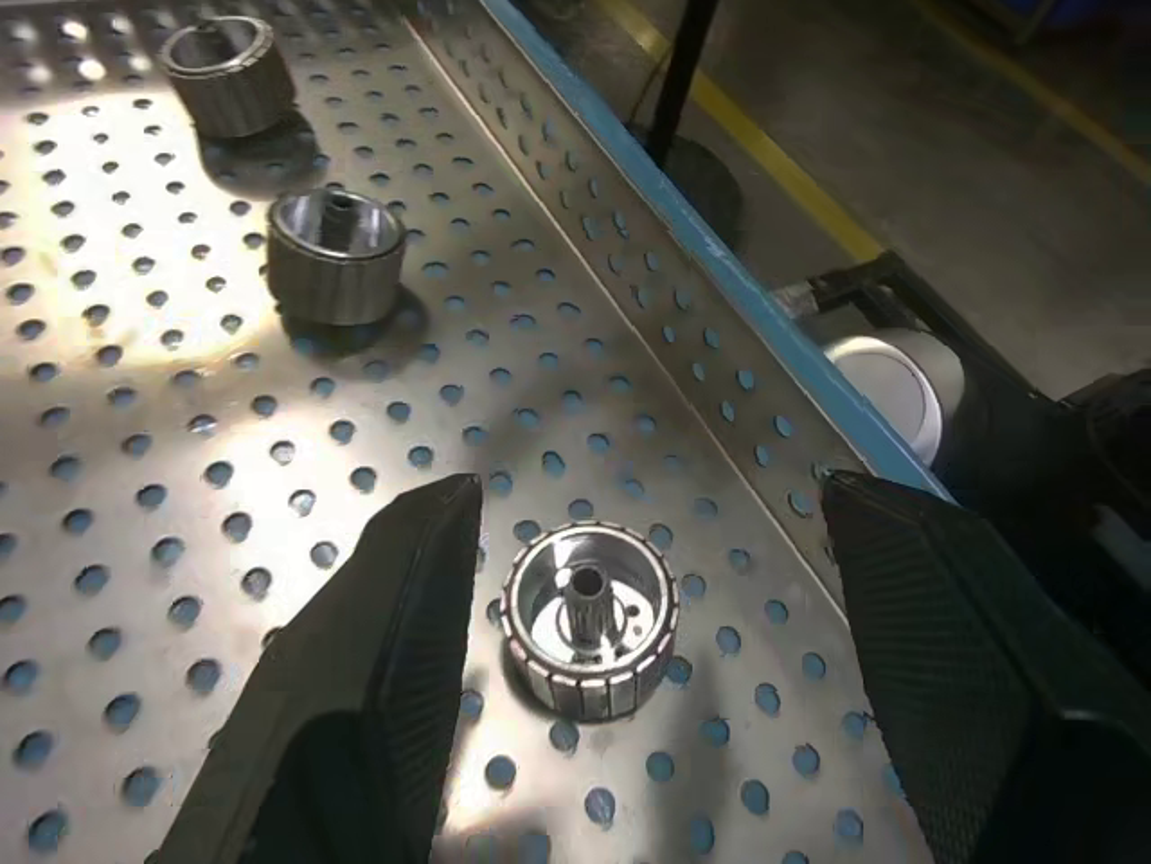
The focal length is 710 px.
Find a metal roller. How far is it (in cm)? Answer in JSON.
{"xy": [225, 67], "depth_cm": 20.5}
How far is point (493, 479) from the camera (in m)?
0.17
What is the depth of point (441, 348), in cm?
18.8
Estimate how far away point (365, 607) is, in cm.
7.0
